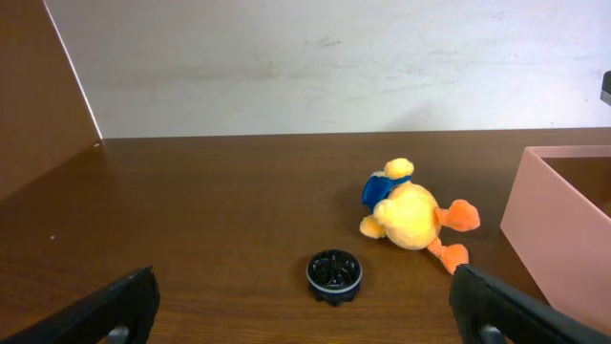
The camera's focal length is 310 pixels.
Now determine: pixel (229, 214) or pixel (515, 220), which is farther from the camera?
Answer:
pixel (229, 214)
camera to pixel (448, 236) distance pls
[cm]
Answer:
approx. 35.0 cm
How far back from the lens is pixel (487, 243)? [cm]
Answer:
approx. 33.5 cm
